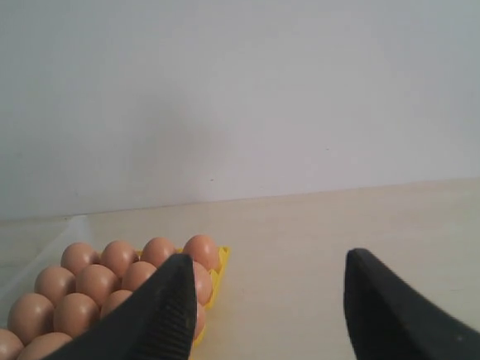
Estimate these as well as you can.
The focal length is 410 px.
Input: Hey, is the brown egg located at [30, 319] within 20 centimeters of your fingertips right now? Reply YES or NO.
Output: NO.
